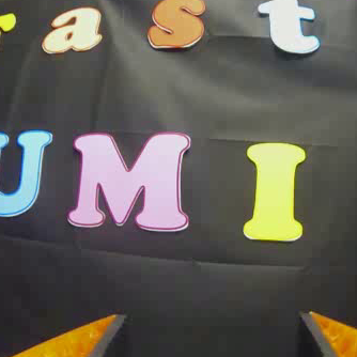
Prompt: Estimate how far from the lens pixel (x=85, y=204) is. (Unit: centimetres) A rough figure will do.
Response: 101 centimetres.

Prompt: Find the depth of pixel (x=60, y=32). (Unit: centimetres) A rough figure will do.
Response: 114 centimetres.

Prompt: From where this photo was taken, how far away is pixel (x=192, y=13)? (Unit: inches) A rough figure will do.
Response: 42 inches.

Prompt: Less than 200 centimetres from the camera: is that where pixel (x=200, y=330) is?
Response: Yes.

